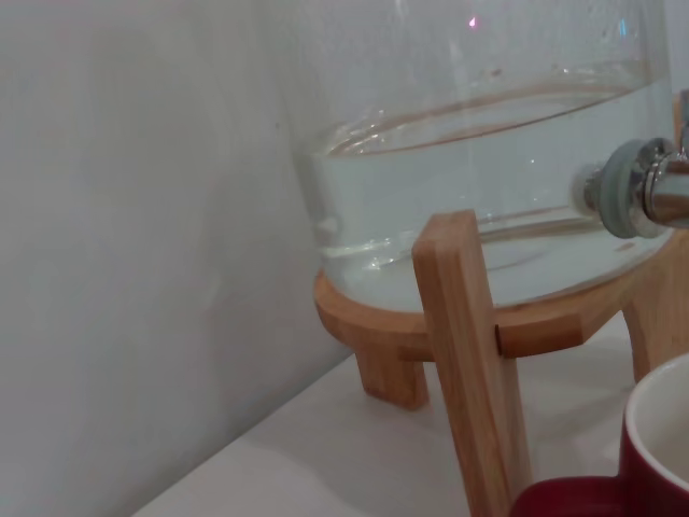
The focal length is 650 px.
Input: Of the surface at x=92, y=148 and the surface at x=331, y=185, which has the smaller depth?
Output: The surface at x=331, y=185
Input: What's the distance from my viewpoint to the wooden stand at x=465, y=357?
Output: 194 mm
Input: Estimate the distance between the camera and the surface at x=174, y=385.
Output: 369 mm
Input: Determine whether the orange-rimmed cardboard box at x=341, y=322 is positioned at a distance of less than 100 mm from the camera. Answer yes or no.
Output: Not in view
